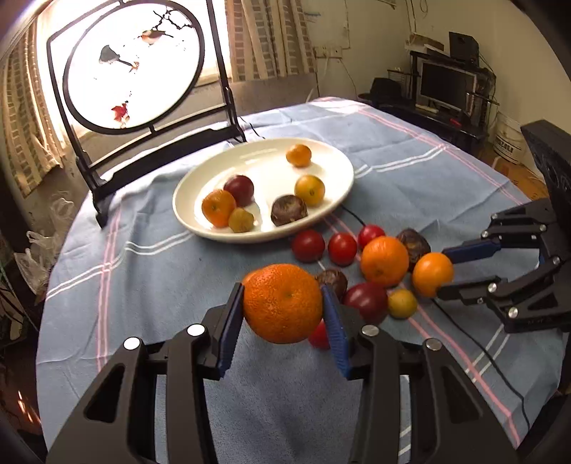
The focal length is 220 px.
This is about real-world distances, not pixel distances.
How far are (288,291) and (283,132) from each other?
47.3 centimetres

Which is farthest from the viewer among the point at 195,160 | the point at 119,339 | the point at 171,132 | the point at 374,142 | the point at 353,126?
the point at 171,132

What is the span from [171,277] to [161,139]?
1.007 meters

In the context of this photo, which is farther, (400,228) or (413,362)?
(400,228)

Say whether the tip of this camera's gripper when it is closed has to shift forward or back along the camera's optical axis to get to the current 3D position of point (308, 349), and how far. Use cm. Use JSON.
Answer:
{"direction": "forward", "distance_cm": 2.5}

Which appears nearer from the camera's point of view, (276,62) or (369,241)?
(369,241)

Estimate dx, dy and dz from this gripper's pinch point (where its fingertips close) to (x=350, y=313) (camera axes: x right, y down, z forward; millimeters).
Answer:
(31, 0, -40)

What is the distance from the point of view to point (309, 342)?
16.0 centimetres

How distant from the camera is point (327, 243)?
232 mm

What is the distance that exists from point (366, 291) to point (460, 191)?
28.4cm

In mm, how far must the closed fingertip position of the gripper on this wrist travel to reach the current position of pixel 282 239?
116

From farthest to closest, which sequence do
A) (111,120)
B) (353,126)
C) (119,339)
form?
(353,126) → (111,120) → (119,339)

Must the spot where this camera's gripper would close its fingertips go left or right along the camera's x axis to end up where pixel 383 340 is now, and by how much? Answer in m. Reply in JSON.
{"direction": "right", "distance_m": 0.038}

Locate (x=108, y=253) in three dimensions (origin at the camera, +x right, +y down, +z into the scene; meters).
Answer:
(-0.270, 0.029, 0.261)

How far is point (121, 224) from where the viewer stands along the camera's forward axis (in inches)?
12.17

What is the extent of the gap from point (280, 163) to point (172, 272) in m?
0.244

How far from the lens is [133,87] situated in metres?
0.271

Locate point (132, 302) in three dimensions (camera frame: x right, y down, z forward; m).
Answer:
(-0.160, 0.072, 0.187)

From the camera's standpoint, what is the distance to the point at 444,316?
15.0 cm

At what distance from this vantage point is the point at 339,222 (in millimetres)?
253

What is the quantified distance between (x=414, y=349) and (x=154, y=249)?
294 mm

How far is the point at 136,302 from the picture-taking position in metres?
0.189

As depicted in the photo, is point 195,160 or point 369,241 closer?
point 369,241

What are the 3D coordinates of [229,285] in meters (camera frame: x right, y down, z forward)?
(-0.052, 0.050, 0.207)

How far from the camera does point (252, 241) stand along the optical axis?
0.222 metres

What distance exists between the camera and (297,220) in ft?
0.755

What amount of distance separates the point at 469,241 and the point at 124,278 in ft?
1.174
